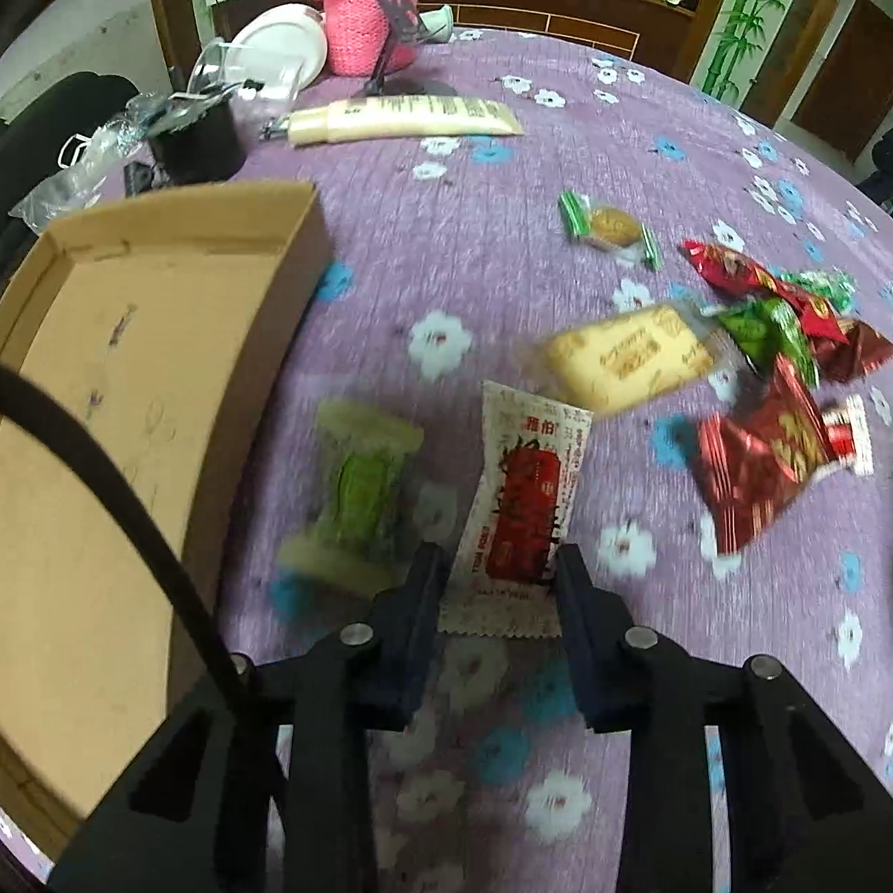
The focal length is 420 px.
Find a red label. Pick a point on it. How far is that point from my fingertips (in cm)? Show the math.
Where the fingertips would meet: at (495, 562), depth ≈ 13.1 cm
Red label: at (525, 505), depth ≈ 11.7 cm
Forward = object depth - fingertip depth = 11.7 - 13.1 = -1.4 cm
Right of the fingertips ≈ 0.8 cm
Down from the fingertips ≈ -2.0 cm
Distance = sqrt(forward^2 + right^2 + down^2) = sqrt((-1.4)^2 + 0.8^2 + (-2.0)^2) = 2.6 cm
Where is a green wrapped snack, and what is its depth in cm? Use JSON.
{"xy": [357, 495], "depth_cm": 11.2}
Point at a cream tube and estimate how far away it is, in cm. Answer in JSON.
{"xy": [398, 117], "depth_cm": 18.4}
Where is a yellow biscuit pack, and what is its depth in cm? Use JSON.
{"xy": [628, 358], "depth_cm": 14.8}
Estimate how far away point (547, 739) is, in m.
0.108
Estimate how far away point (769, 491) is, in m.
0.123
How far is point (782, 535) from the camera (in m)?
0.142
